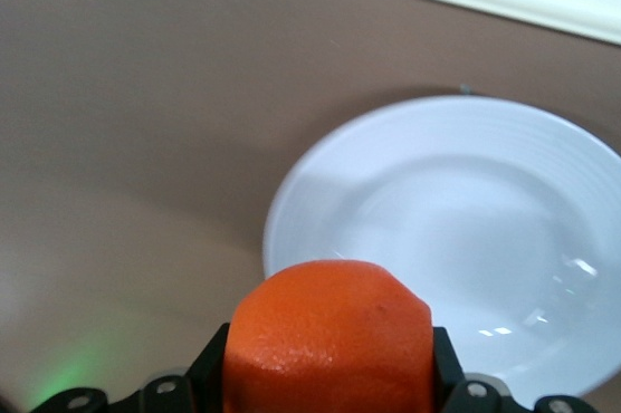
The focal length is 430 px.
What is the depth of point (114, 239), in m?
0.321
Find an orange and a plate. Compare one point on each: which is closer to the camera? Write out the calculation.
Orange: pixel (328, 355), depth ≈ 11.5 cm
Plate: pixel (515, 223), depth ≈ 24.8 cm
Compare the depths: 11.5 < 24.8
Answer: orange
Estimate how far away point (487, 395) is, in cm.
10.9
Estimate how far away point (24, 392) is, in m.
0.439
